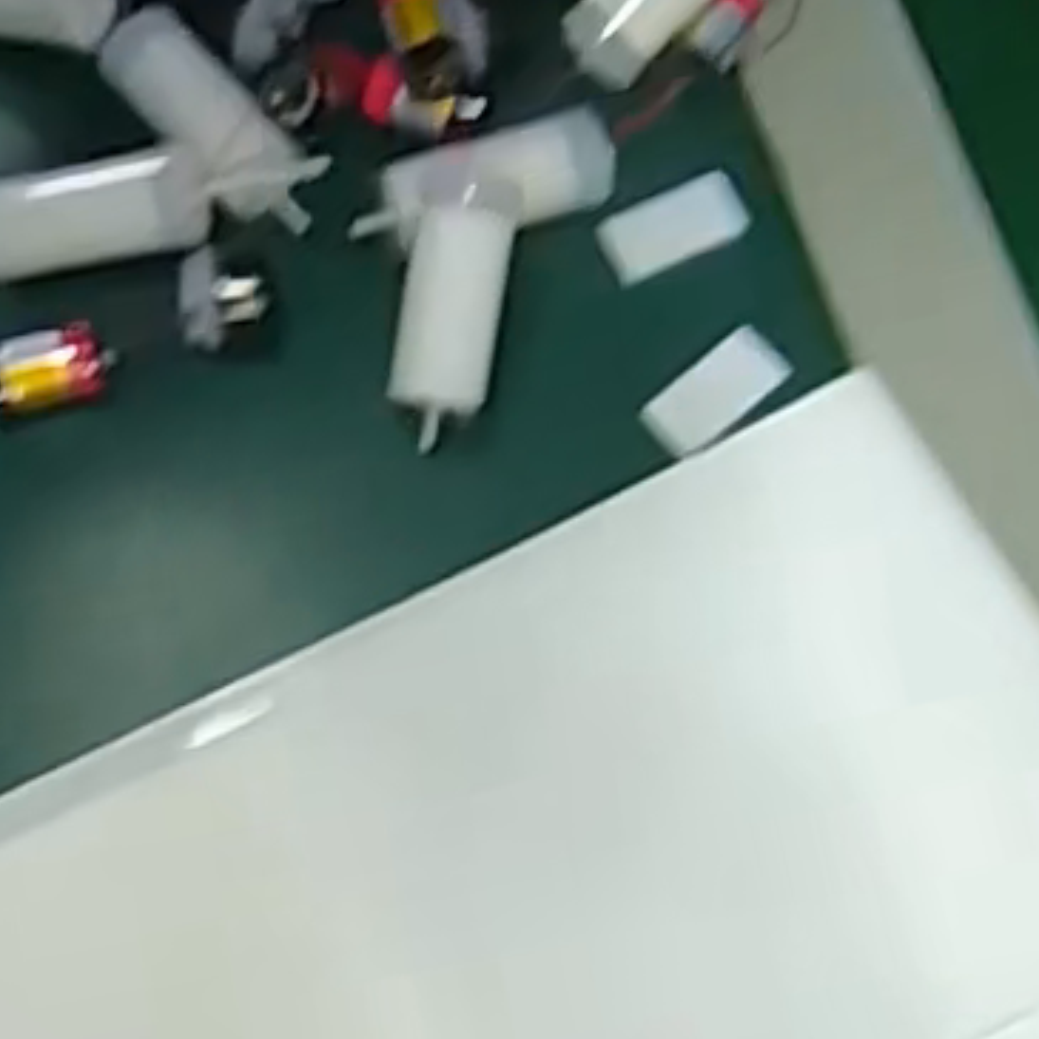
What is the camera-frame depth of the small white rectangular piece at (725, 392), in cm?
36.0
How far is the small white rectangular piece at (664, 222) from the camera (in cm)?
37.1
